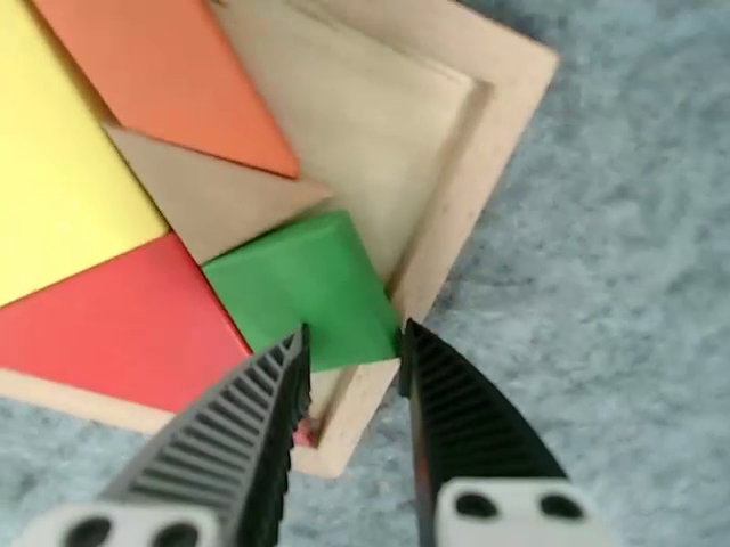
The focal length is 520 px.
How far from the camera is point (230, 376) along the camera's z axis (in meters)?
0.101

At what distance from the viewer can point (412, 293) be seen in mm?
130

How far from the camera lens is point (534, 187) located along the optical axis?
0.115 meters

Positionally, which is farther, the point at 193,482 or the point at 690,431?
the point at 690,431

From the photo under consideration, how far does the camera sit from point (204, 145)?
0.355 ft

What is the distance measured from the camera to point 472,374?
0.333ft

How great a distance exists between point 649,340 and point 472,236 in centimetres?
5.5

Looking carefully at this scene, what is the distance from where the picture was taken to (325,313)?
120 millimetres

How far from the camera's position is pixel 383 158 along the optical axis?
119 mm

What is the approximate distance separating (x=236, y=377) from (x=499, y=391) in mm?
50

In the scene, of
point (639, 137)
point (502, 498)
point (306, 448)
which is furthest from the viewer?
point (306, 448)

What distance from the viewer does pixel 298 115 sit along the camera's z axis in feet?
0.374

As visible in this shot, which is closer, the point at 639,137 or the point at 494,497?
the point at 494,497

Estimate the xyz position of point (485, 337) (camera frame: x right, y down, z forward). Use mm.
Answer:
(34, 18, 136)

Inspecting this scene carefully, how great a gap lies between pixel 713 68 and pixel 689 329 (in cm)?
6.4

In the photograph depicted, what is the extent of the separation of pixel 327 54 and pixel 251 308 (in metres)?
0.059

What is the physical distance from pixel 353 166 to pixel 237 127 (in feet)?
0.091

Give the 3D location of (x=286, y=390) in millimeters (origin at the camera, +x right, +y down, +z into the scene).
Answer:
(-13, 24, 103)

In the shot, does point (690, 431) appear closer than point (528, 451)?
No

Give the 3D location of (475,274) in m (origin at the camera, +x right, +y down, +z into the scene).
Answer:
(0.030, 0.001, 0.127)

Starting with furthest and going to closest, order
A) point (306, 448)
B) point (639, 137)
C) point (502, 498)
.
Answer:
1. point (306, 448)
2. point (639, 137)
3. point (502, 498)

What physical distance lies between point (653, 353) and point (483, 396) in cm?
6.6

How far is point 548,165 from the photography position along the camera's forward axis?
0.113 m
